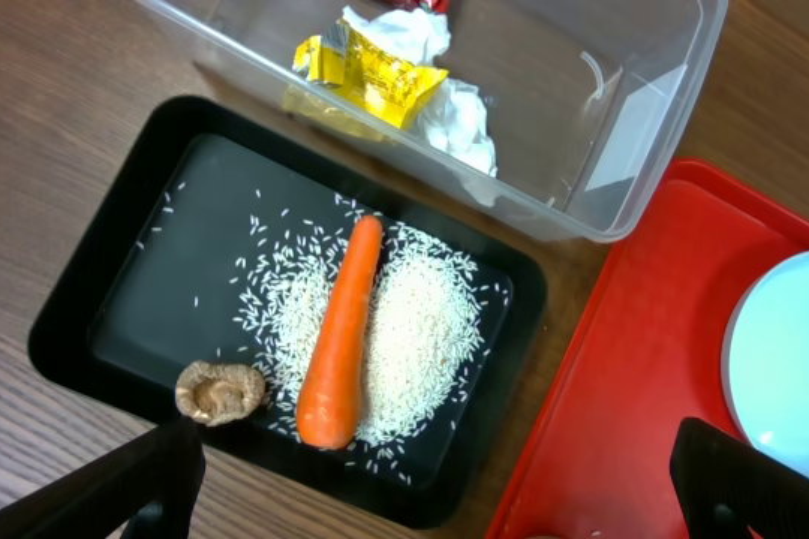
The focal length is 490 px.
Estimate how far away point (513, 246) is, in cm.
36.1
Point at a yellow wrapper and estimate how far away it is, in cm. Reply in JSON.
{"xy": [342, 62], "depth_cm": 26.6}
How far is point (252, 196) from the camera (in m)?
0.33
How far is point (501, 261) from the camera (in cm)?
34.7
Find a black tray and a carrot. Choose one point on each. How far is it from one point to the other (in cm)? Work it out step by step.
Black tray: at (122, 330), depth ≈ 31.3 cm
Carrot: at (328, 402), depth ≈ 29.2 cm
Gap in the image plane ≈ 14.5 cm
Depth gap = 31.3 − 29.2 = 2.1 cm
Distance = √(gap in the image plane² + depth gap²) = √(14.5² + 2.1²) = 14.7 cm
